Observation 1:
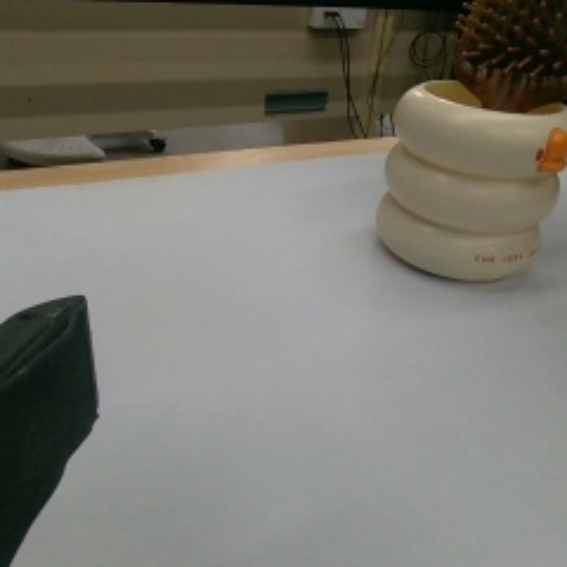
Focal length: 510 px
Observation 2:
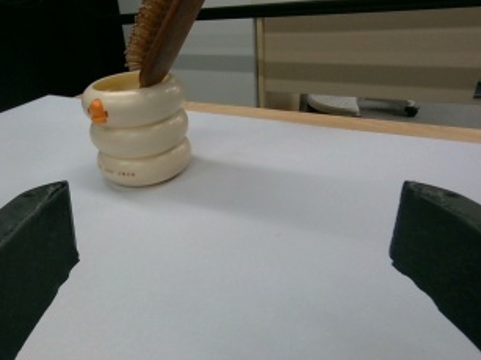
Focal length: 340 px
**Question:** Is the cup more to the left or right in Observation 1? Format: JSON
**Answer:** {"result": "right"}

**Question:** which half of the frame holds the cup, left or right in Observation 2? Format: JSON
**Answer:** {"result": "left"}

